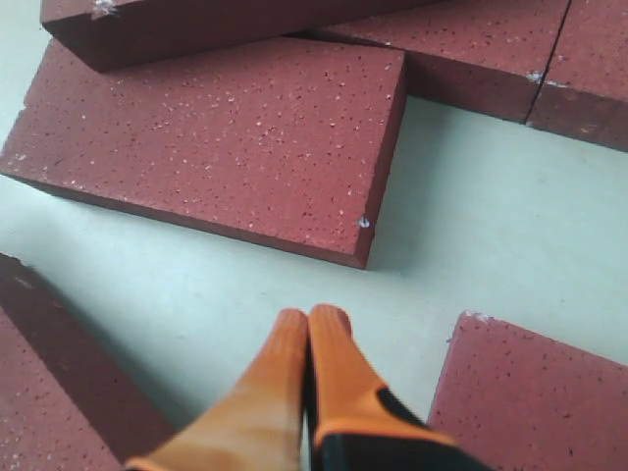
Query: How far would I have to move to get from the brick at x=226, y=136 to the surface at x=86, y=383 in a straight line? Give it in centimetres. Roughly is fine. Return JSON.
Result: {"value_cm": 15}
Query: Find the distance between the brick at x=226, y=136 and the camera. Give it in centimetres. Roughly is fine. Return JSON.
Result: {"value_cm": 28}
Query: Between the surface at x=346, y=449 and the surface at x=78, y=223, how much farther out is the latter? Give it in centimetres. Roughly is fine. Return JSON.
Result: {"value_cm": 28}
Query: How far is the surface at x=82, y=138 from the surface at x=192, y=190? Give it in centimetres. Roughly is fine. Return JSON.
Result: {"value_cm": 9}
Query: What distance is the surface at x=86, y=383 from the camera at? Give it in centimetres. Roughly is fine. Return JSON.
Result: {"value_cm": 23}
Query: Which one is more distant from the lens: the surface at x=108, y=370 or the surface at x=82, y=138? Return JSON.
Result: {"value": "surface at x=82, y=138"}
